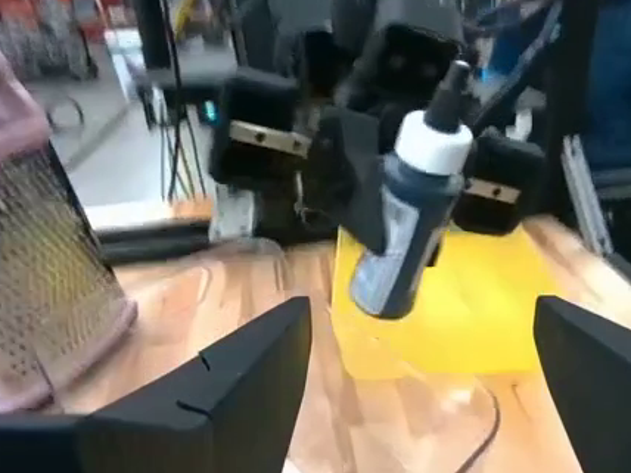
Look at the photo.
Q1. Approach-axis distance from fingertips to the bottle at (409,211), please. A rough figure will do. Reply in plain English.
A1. Approx. 0.08m.

